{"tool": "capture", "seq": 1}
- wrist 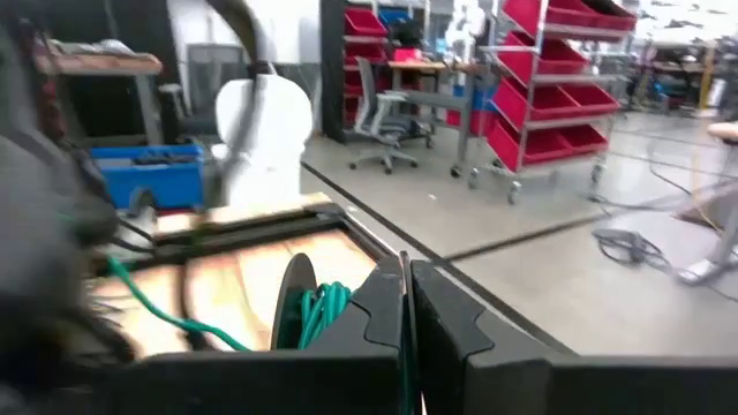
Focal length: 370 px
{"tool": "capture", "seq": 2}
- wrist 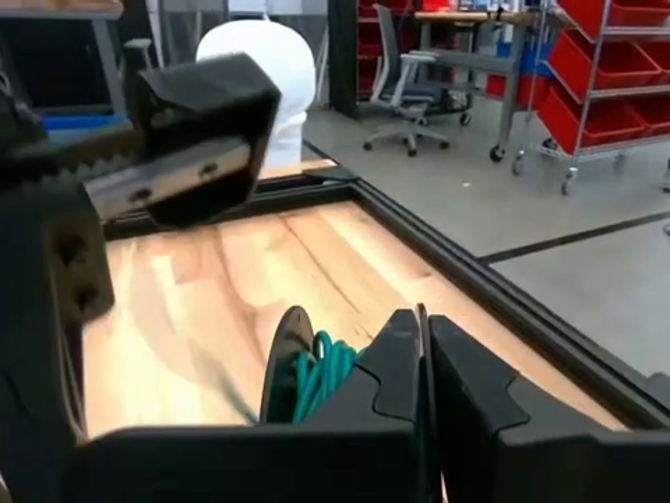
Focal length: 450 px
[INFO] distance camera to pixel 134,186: 0.13 meters
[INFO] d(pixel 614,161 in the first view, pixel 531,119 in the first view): 1.92 meters
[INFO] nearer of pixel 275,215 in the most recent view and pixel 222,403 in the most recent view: pixel 222,403 in the most recent view
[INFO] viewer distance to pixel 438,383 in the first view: 0.07 meters
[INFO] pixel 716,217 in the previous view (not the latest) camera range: 2.62 meters
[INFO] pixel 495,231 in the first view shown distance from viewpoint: 2.43 meters
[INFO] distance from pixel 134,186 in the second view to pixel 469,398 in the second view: 0.10 meters
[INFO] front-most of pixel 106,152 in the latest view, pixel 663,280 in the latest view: pixel 106,152 in the latest view
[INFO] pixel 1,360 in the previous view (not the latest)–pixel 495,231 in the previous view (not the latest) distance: 2.49 meters
